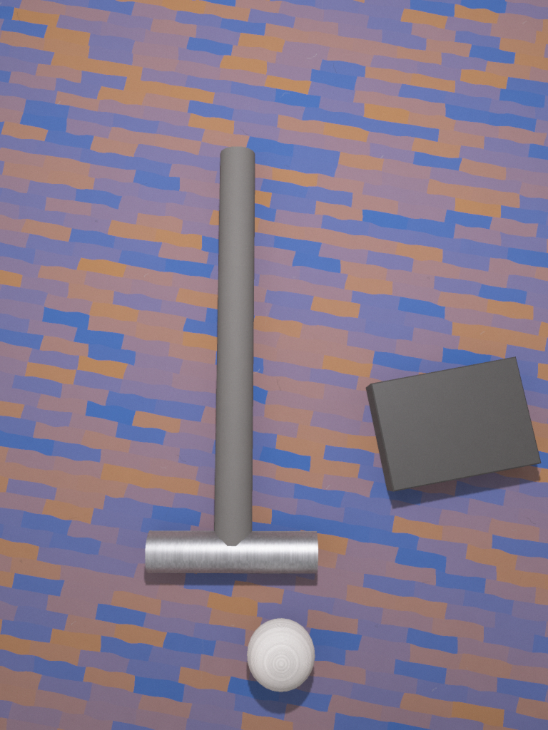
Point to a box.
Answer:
(452,424)

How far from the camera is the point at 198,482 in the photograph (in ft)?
1.549

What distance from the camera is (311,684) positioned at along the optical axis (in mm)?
454

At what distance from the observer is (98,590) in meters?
0.462

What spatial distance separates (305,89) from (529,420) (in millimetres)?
287

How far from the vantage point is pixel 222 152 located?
19.11 inches

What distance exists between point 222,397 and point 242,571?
4.44 inches

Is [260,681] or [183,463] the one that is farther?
[183,463]

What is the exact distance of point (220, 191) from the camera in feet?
1.582

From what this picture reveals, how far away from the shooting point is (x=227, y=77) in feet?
1.688

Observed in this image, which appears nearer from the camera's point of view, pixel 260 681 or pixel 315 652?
pixel 260 681

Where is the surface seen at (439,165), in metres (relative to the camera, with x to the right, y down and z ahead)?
(0.121, -0.146, 0.505)

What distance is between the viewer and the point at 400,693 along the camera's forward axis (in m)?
0.453

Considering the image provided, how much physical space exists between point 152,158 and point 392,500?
0.299 metres

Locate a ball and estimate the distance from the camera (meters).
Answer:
(280, 654), 0.416 meters

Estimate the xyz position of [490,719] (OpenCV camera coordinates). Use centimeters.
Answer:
(14.1, 23.2, 45.1)

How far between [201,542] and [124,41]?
37.0 centimetres

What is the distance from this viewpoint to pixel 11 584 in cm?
46.3
